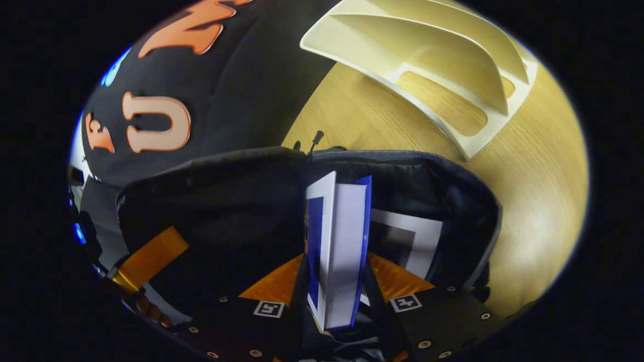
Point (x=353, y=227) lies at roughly 4 in from the camera.
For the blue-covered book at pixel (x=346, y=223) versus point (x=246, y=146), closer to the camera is the blue-covered book at pixel (x=346, y=223).
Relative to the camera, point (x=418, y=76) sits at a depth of 8 in.
